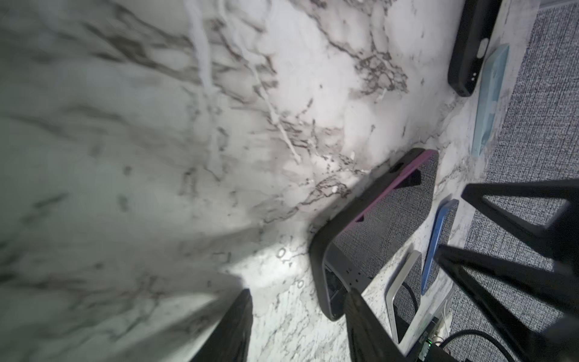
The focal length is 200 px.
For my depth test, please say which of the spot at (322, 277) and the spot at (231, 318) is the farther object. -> the spot at (322, 277)
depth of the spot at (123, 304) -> about 2.6 inches
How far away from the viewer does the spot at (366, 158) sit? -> about 5.5 inches
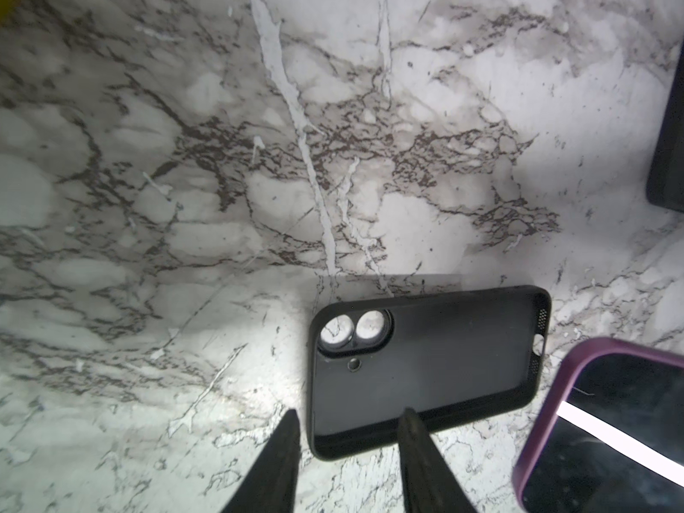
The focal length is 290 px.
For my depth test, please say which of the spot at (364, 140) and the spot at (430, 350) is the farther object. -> the spot at (430, 350)
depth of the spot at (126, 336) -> about 4.3 inches
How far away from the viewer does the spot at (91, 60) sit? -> about 3.7 inches
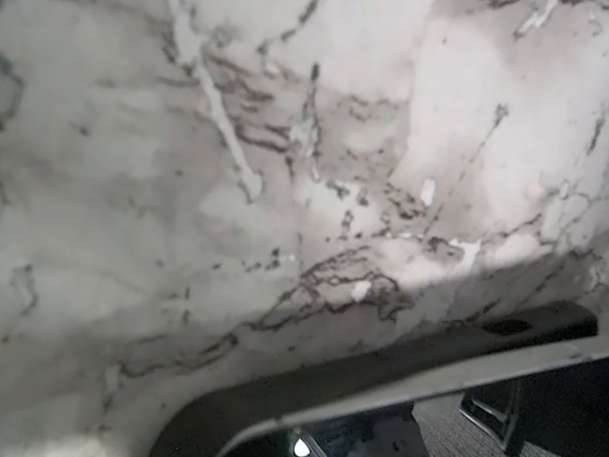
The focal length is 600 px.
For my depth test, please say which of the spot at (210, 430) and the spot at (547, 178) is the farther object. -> the spot at (547, 178)
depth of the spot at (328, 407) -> about 3.9 inches
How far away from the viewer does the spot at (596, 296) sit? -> about 8.0 inches
